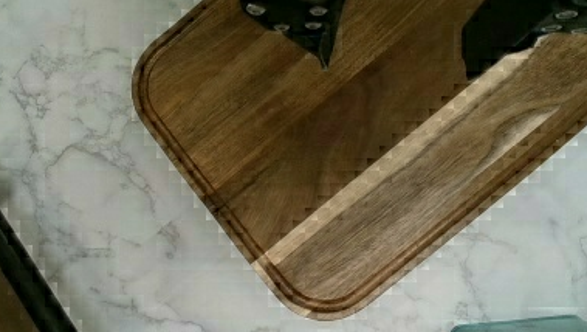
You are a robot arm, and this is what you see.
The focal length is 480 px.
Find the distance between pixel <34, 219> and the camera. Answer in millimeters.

468

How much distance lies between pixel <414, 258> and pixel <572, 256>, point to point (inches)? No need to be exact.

5

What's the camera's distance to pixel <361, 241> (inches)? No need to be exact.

16

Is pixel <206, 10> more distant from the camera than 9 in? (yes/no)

yes

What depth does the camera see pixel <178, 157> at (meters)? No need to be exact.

0.45

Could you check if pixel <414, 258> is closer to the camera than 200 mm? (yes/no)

no

